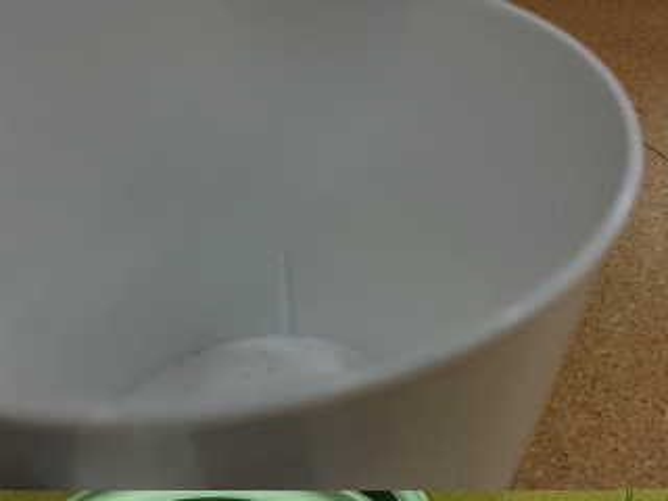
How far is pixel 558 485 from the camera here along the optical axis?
205 millimetres

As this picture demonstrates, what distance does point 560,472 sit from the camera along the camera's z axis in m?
0.21

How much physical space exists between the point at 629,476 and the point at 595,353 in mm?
51

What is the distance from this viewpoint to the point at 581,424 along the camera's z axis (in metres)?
0.22

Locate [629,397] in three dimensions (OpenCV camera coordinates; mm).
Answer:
(101, 52, 229)

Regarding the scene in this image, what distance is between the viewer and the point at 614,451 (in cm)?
21.4

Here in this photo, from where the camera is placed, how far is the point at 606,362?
241mm

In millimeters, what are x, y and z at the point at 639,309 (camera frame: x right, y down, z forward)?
(119, 24, 260)

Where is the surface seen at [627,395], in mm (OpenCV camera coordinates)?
(101, 52, 230)

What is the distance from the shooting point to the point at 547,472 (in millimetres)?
208

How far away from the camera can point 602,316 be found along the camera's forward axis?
25.8 centimetres

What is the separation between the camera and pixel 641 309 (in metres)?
0.26

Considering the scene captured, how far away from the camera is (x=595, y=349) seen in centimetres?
24.6
